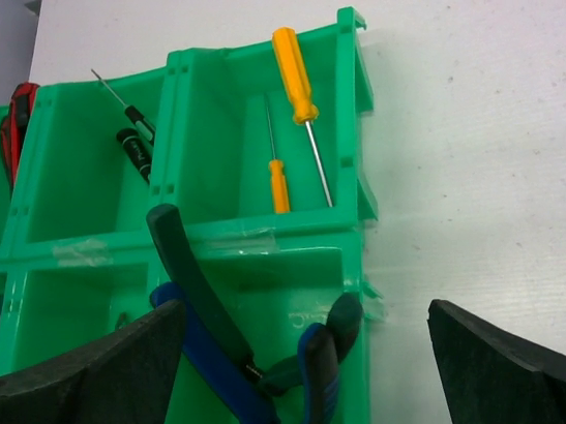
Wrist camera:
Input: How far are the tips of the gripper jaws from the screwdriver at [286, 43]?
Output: 21.1 cm.
